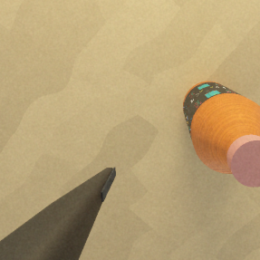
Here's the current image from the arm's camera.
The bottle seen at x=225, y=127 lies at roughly 7.9 in from the camera.
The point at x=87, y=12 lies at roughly 14.3 in from the camera.
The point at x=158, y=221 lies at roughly 16.6 in from the camera.
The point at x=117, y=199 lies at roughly 16.5 in from the camera.
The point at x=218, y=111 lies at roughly 8.5 in from the camera.
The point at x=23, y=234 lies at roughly 3.8 in from the camera.
